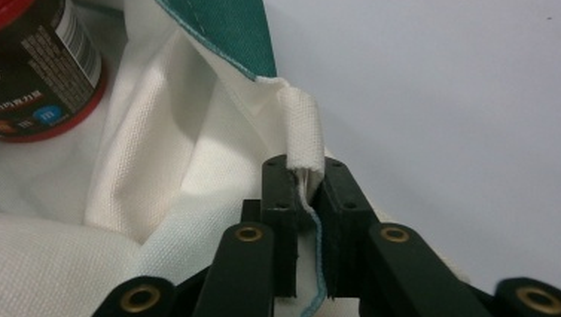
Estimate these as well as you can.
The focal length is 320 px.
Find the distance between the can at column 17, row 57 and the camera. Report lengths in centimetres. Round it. 10 cm.
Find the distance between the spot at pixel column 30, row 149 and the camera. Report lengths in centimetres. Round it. 14 cm.
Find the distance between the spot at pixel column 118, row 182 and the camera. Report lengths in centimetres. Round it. 11 cm.
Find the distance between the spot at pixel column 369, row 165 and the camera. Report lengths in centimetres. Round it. 16 cm.
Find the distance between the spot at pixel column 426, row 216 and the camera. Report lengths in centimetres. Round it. 15 cm.
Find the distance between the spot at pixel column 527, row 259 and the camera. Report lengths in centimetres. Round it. 15 cm.
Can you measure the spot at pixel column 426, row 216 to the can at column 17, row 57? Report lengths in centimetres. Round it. 17 cm.
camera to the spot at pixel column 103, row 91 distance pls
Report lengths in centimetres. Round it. 15 cm.
